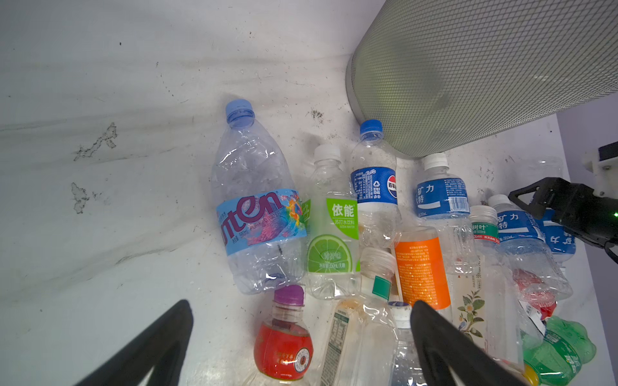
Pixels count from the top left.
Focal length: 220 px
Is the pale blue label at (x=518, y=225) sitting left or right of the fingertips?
right
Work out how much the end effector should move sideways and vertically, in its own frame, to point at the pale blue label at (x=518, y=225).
right: 34.2 cm / down: 11.2 cm
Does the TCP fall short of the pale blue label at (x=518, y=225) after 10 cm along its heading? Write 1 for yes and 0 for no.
1
